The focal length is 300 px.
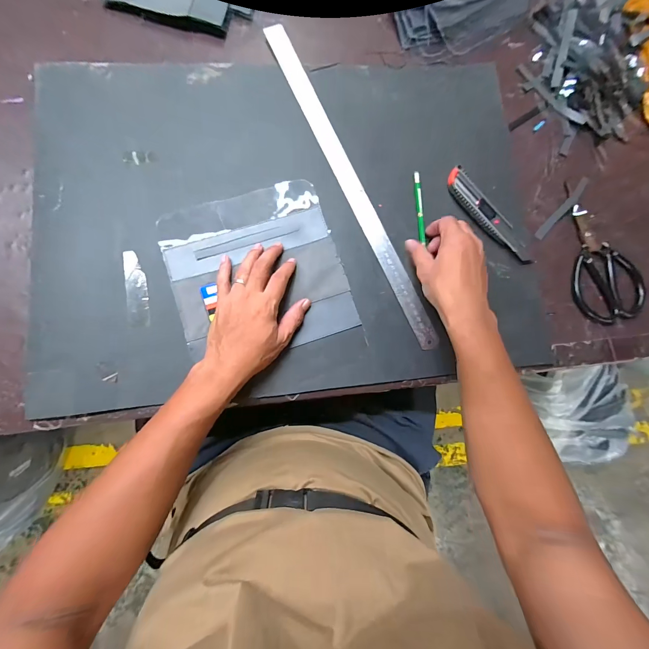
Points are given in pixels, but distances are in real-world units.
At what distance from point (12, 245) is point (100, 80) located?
10.11 inches

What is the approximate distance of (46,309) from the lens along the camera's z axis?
378 millimetres

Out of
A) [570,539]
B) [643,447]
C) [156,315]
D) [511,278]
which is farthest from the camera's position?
[643,447]

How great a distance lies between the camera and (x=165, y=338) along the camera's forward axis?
0.383m

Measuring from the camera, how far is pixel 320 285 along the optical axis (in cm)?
41.1

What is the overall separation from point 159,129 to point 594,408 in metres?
1.425

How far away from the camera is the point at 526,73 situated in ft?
1.645

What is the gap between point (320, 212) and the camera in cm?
42.1

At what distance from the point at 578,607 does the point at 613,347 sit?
0.360 metres

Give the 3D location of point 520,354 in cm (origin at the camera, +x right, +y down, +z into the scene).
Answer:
(27.6, 4.2, 43.0)

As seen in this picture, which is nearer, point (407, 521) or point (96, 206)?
point (407, 521)

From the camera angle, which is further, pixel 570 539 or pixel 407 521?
pixel 407 521

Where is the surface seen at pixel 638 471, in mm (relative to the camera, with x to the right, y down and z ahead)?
(1268, 592, 1230)

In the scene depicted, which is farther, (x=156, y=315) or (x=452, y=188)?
(x=452, y=188)

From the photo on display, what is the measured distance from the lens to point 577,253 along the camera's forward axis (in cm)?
45.3

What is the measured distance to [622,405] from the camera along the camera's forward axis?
1.095 metres

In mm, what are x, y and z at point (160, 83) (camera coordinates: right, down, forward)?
(-234, -343, 434)

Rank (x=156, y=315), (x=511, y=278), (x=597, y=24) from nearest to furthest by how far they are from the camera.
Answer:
(x=156, y=315) < (x=511, y=278) < (x=597, y=24)

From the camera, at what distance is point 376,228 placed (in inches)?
16.96

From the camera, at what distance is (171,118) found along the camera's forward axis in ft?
1.401

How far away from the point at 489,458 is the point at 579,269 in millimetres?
324

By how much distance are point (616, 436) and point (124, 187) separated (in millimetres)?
1518

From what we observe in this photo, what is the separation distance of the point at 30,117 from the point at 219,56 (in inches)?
10.78
